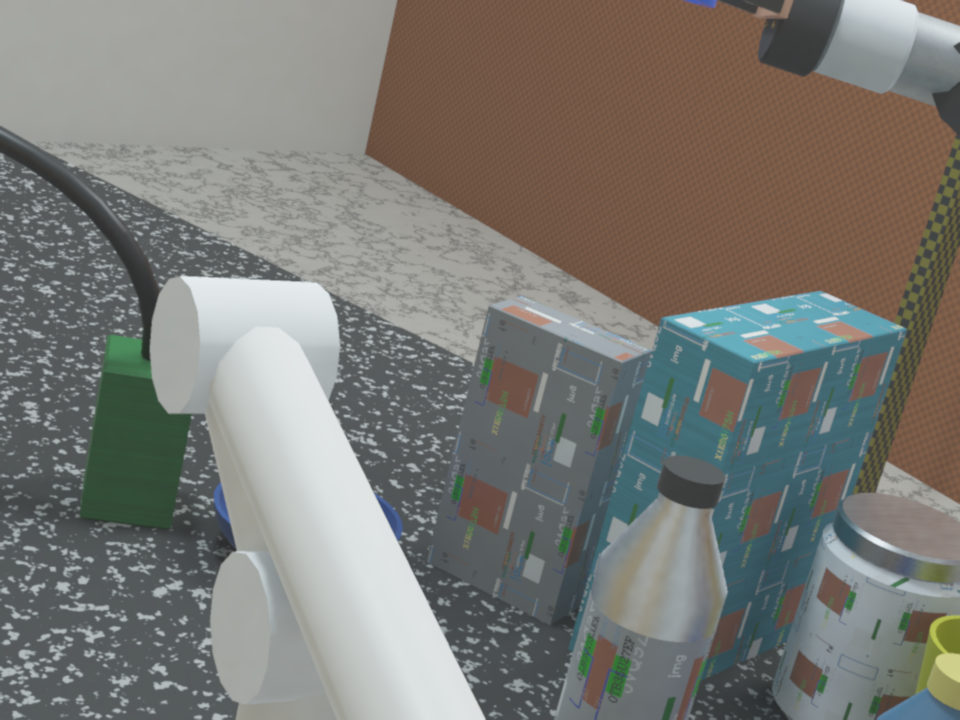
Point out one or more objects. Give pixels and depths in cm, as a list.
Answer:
- box [769, 438]: 96.5 cm
- jar [869, 609]: 95.5 cm

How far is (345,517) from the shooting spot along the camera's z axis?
23.66 inches

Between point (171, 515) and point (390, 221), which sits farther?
point (390, 221)

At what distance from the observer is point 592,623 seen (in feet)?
2.759

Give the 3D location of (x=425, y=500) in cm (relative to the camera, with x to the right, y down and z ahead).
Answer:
(-3.6, 9.4, 117.1)

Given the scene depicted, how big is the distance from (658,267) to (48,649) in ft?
11.288

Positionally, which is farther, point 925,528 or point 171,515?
point 171,515

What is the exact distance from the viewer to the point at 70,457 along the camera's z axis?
1110 mm

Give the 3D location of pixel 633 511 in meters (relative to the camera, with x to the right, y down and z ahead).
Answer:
(0.086, 0.085, 0.980)

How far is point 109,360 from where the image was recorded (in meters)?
1.016

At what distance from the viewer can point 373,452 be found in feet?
4.020

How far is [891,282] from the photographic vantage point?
12.202 feet

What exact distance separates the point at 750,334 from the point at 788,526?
13.6 cm

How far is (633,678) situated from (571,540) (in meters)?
0.204

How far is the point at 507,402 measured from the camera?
103.4 cm

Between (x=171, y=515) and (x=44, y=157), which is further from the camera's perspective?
(x=171, y=515)

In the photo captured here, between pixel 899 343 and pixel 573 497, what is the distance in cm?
21.6

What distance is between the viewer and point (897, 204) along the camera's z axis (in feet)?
12.134
